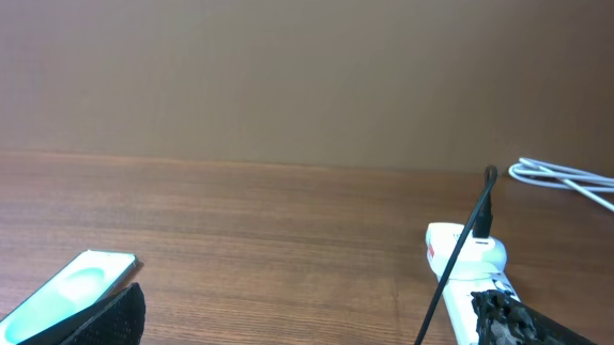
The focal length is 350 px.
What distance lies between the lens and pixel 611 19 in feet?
1.640

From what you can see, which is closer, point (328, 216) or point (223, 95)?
point (328, 216)

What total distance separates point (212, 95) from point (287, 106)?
0.432 ft

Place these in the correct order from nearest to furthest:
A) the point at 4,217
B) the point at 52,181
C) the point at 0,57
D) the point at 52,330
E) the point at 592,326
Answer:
the point at 52,330 < the point at 592,326 < the point at 4,217 < the point at 52,181 < the point at 0,57

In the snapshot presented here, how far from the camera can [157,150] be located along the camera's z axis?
66.0 centimetres

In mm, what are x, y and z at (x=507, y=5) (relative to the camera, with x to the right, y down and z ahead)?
(296, -246, 506)

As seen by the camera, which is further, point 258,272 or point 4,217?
point 4,217

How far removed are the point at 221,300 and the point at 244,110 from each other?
36.3 cm

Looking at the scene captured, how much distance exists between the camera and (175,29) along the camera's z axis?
566 millimetres

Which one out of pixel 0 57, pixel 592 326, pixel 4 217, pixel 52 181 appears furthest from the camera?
pixel 0 57

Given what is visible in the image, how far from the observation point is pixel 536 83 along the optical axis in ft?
1.797

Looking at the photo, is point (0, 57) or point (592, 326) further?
point (0, 57)

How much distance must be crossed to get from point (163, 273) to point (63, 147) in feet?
1.544

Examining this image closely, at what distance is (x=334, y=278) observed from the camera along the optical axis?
36.8 cm

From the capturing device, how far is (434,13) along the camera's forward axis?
52.0 cm

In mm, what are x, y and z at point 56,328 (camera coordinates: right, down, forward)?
(-49, 31, 68)

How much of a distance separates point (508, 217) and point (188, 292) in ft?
1.412

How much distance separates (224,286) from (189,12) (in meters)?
0.432

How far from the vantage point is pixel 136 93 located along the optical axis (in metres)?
0.617

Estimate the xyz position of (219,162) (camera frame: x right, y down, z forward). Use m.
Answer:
(-0.161, -0.017, 0.644)

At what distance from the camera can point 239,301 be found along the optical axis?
0.336m

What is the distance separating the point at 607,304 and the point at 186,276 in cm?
43.0

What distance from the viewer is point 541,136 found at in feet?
1.911
